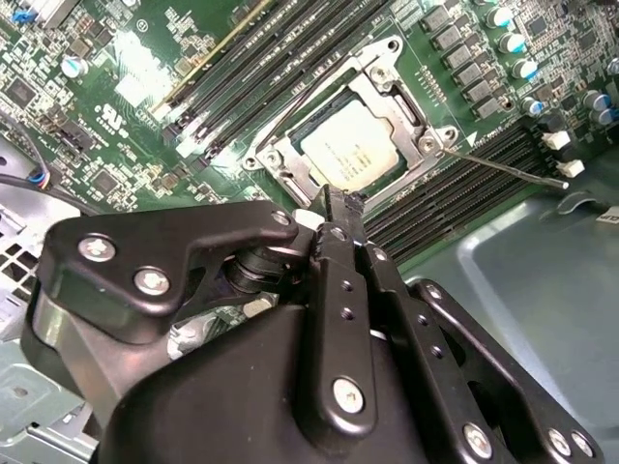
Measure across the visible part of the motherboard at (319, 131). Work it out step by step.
True span ≈ 31.4 cm
Edge pixels: (29, 131), (608, 131)
Apparent span = 608 − 29 = 579 px
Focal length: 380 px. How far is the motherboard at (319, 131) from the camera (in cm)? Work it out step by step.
Depth = focal length × true span / apparent span = 380 × 31.4 / 579 = 20.6 cm
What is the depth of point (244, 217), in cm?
10.5
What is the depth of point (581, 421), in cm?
13.6
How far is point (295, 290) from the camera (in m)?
0.113
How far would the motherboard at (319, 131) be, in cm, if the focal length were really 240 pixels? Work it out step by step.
Depth = focal length × true span / apparent span = 240 × 31.4 / 579 = 13.0 cm
